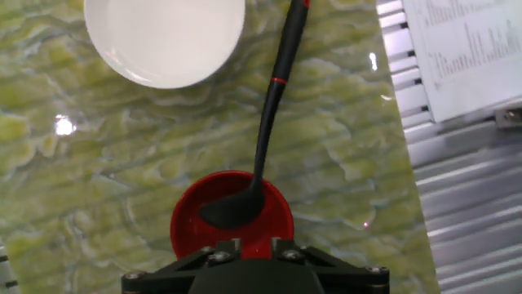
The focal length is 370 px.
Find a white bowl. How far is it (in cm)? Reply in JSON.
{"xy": [165, 40], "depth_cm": 48.2}
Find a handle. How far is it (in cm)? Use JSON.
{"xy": [299, 20], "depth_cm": 48.9}
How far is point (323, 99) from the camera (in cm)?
51.8
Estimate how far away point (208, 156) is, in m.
0.527
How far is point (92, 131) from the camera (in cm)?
52.0
